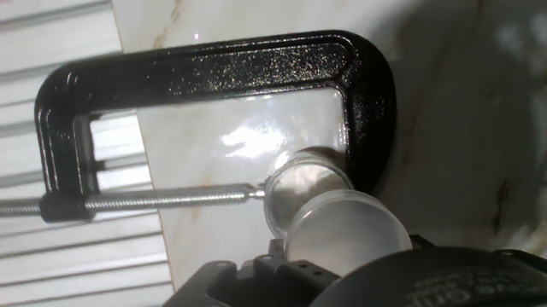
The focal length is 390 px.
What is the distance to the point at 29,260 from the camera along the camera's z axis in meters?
0.353

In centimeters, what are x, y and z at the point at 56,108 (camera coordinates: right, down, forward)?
(-18.5, -3.9, 32.4)

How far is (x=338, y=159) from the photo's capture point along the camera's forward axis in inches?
12.88

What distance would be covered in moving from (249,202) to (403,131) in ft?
0.471

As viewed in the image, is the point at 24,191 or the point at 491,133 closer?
the point at 491,133

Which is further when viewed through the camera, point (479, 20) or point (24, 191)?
point (24, 191)

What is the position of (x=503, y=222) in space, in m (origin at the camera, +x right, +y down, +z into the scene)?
(0.188, 0.056, 0.324)

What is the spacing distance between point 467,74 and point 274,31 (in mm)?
161

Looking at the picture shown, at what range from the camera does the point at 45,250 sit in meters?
0.351

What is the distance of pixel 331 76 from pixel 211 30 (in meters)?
0.107

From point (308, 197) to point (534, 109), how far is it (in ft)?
0.676

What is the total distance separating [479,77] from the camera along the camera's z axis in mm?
314

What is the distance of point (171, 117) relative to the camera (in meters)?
0.330

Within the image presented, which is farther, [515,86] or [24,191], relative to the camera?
[24,191]

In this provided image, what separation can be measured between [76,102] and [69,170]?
2.29 inches

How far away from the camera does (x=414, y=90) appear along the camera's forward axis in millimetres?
318

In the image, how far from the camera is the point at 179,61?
31.3cm

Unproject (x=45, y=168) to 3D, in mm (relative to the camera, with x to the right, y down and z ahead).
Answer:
(-198, 11, 329)

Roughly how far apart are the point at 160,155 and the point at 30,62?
5.46 inches

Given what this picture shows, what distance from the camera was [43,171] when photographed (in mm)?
331

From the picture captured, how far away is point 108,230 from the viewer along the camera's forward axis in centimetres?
34.7
